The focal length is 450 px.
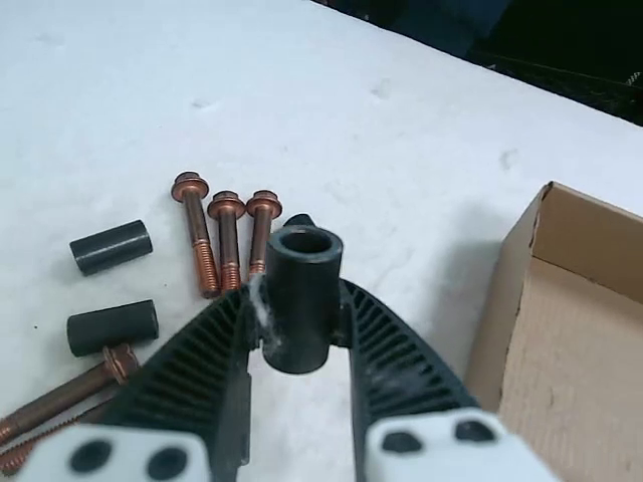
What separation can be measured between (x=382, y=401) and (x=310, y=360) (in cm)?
4.6

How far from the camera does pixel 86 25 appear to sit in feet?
1.234

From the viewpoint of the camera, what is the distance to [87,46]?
0.357 m

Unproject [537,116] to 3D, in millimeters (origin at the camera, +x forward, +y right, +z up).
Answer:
(396, 180, 108)

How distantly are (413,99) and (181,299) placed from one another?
0.259 metres

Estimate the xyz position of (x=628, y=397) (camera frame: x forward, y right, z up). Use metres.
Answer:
(0.226, 0.149, -0.078)

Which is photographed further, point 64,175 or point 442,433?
point 64,175

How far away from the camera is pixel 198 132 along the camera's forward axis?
0.313 meters

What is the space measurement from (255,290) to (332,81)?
292 mm

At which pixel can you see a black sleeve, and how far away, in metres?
[303, 270], 0.118 metres

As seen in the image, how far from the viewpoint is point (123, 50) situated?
0.361 meters

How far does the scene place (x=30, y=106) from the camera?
0.301 m

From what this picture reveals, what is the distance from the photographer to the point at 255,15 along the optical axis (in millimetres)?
433

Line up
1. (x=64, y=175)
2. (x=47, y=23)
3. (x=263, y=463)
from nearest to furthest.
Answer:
(x=263, y=463), (x=64, y=175), (x=47, y=23)

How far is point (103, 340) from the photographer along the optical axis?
19.4 cm

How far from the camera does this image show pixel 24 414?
0.175m

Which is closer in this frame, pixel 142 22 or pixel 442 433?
pixel 442 433

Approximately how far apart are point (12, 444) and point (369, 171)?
0.797 feet
